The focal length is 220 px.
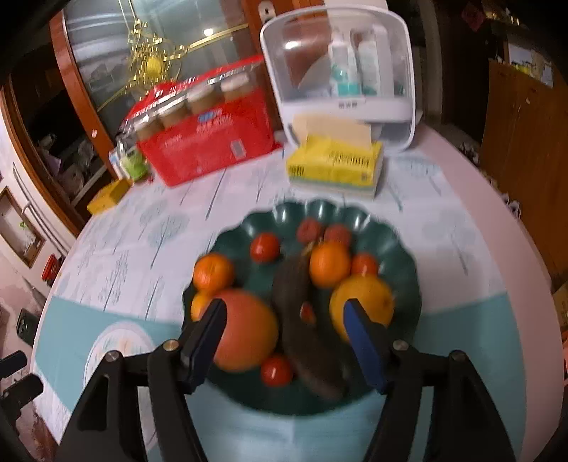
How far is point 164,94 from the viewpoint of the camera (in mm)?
305

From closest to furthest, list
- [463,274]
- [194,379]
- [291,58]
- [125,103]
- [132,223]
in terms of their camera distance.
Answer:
[194,379], [463,274], [291,58], [132,223], [125,103]

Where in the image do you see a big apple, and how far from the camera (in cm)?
[245, 328], 14.5 cm

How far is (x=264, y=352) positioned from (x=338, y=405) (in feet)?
0.228

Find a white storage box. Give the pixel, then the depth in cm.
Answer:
(340, 78), 27.9 cm

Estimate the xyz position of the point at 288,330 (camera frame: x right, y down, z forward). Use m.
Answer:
(0.003, 0.067, 0.160)

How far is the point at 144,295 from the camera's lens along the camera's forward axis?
0.267 metres

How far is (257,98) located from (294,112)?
0.298 ft

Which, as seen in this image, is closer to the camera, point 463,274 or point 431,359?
point 431,359

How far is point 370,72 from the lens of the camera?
0.923ft

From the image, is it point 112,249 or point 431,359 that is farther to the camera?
point 112,249

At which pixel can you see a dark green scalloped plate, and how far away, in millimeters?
(401,248), 194 millimeters

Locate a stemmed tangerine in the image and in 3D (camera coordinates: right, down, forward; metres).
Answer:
[329,263], at (0.041, 0.017, 0.192)

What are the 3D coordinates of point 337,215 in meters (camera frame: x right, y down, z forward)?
(0.062, -0.035, 0.250)

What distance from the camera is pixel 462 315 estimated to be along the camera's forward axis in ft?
0.505

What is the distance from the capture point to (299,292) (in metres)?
0.182

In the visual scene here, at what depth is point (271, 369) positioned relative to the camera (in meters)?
0.151

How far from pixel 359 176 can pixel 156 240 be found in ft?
1.147

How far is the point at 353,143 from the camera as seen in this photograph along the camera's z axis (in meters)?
0.279

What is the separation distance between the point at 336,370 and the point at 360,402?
1.86 inches

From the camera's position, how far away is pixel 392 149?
0.347 metres

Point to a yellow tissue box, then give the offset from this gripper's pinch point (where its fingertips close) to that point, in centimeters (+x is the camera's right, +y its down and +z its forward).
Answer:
(335, 165), offset (6.7, -14.3, 14.3)
